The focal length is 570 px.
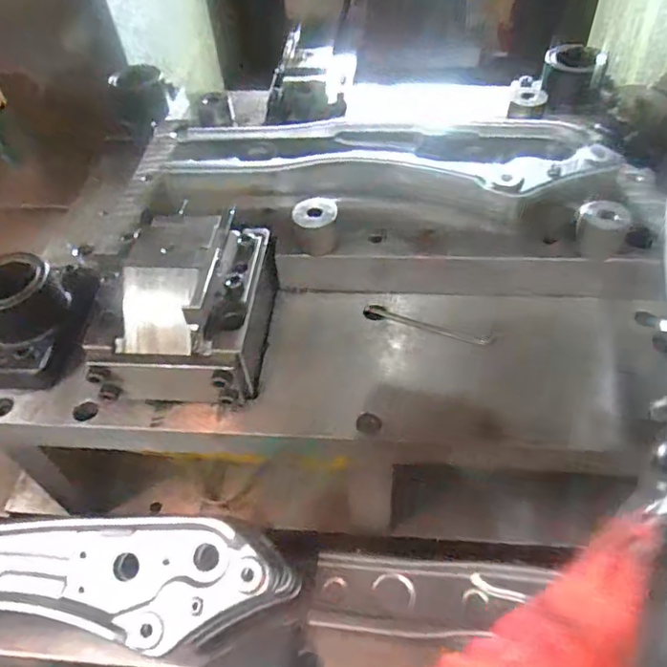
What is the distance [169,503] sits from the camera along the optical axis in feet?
2.12

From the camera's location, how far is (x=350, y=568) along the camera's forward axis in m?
0.60

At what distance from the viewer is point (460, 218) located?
1.772 ft

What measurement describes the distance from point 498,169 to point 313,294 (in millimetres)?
211

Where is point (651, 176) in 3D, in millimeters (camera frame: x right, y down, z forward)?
(316, -156, 568)

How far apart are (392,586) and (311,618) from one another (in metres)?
0.09

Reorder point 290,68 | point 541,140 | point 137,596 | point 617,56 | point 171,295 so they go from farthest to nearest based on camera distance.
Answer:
1. point 617,56
2. point 290,68
3. point 541,140
4. point 137,596
5. point 171,295

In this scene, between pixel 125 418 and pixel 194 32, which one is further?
pixel 194 32

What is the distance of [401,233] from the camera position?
549 mm

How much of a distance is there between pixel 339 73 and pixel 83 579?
0.61 m

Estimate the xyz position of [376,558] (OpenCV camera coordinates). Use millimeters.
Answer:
(46, 243, 618)

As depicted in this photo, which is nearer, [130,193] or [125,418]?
[125,418]

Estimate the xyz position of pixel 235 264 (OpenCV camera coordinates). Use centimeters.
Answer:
(-8.2, -5.8, 47.7)

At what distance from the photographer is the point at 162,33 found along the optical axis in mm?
1101

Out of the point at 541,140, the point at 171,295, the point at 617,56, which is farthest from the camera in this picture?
the point at 617,56

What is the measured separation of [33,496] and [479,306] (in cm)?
54.1

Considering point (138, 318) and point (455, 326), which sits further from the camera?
point (455, 326)

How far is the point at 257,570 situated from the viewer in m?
0.51

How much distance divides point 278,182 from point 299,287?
11.7 centimetres

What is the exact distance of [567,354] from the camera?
492mm

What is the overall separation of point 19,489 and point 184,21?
3.225 feet

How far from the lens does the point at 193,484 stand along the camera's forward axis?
2.151 ft

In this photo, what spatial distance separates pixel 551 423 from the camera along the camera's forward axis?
47.9 centimetres
